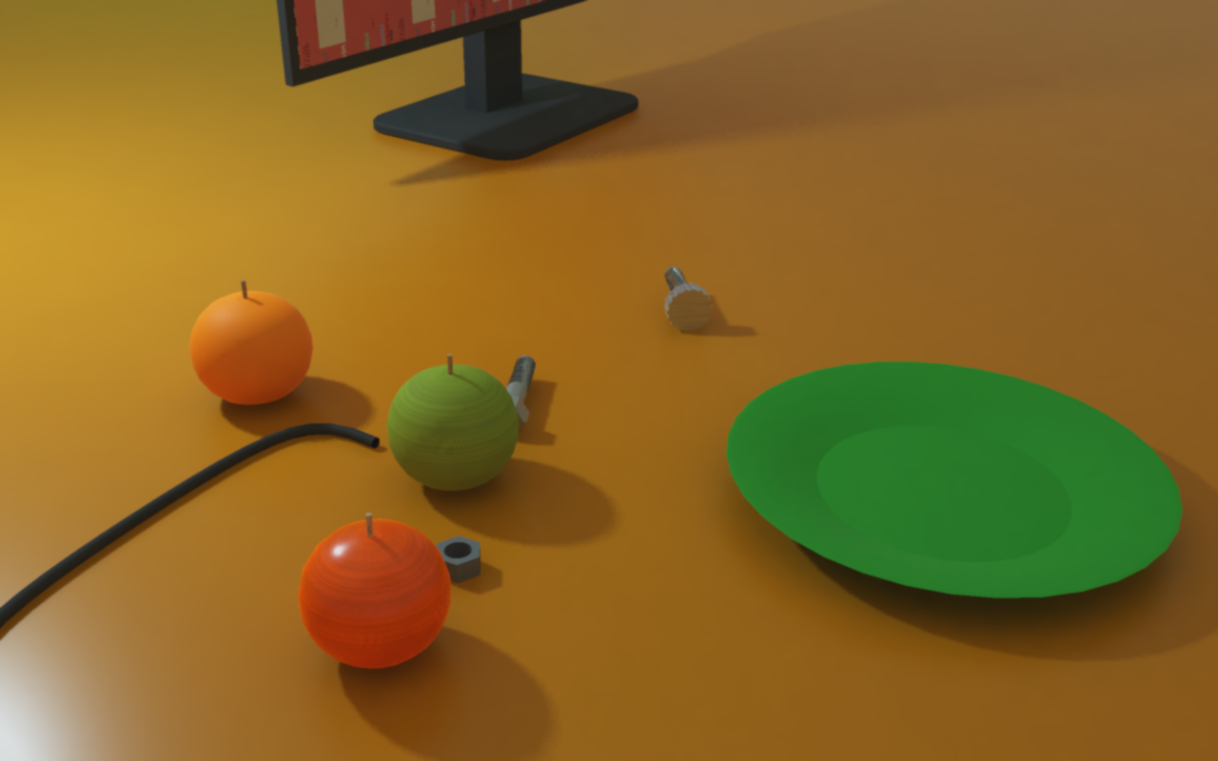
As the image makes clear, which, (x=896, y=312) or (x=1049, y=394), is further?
(x=896, y=312)

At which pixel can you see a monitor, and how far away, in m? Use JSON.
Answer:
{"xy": [490, 63], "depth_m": 1.152}

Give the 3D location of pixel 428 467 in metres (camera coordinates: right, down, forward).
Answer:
(-0.085, 0.041, 0.597)

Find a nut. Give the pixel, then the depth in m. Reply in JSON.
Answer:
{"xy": [461, 557], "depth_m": 0.573}

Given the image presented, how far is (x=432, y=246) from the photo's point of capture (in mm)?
905

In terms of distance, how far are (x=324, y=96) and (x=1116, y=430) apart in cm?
86.1

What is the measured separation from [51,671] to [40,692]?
0.013m

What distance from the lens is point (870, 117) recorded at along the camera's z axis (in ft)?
3.960

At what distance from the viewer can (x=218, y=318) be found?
2.192 feet

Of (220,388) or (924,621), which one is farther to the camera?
(220,388)

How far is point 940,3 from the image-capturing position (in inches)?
66.25

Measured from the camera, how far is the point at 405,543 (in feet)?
1.623

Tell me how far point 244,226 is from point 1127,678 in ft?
2.232

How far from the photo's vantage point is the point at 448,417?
0.590 m

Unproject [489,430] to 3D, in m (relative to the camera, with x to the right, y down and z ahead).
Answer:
(-0.056, 0.024, 0.597)

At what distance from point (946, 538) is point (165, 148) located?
0.789 m

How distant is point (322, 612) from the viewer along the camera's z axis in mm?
482

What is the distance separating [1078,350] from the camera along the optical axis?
0.772 m

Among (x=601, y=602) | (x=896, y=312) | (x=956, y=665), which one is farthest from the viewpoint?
(x=896, y=312)
